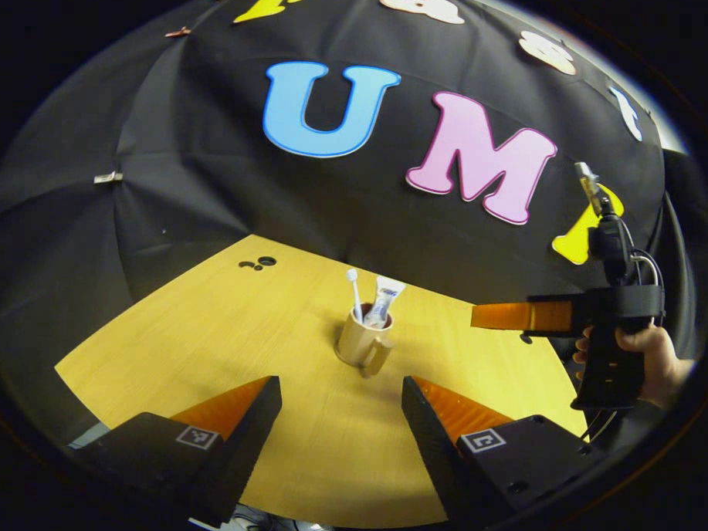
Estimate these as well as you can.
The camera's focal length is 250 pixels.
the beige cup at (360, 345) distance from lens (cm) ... 39
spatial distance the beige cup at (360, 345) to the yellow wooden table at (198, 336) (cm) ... 29
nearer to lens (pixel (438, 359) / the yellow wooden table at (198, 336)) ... yellow wooden table at (198, 336)
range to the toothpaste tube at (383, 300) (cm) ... 37
